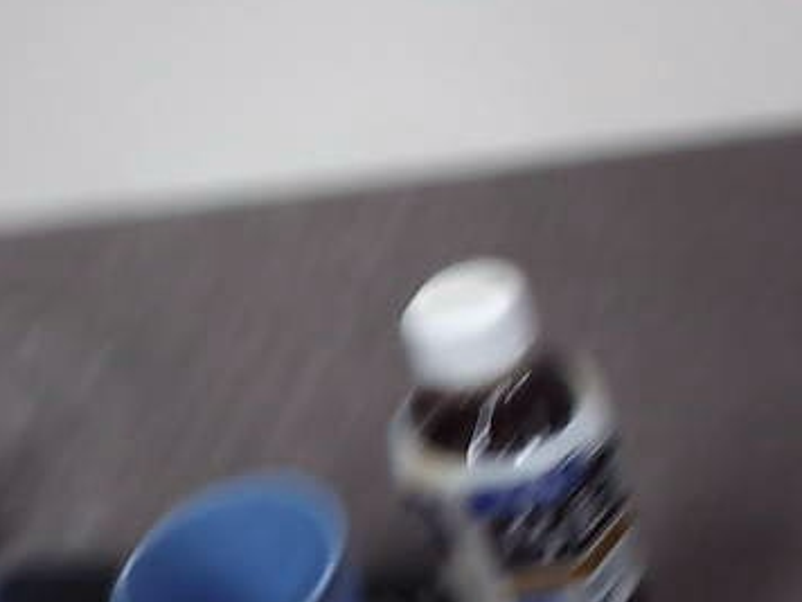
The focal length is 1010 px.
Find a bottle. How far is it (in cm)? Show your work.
Location: (505, 436)
Edge pixels: (448, 546), (632, 503)
Size in pixels = √((632 - 448)² + (546 - 503)²) = 189 px
True size ≈ 5.3 cm
Distance = focal length × true size / size in pixels = 1010 × 5.3 / 189 = 28.3 cm
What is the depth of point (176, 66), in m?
0.775
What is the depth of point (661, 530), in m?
0.453
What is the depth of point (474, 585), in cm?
29.8
